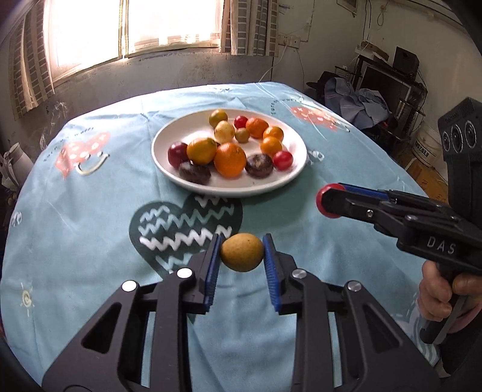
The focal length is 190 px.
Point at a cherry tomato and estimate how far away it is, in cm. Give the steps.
Location: (282, 159)
Endpoints: (282, 150), (282, 170)
Apparent size = 170 - 150 = 20 px
True size: about 3.0 cm
Depth = focal length * true size / apparent size = 190 * 3.0 / 20 = 28.5 cm
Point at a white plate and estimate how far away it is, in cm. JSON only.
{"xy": [189, 127], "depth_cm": 34.1}
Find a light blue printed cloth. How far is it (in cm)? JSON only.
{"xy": [94, 194], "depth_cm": 21.7}
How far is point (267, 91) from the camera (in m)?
0.551
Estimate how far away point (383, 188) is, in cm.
27.4
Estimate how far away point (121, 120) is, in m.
0.362
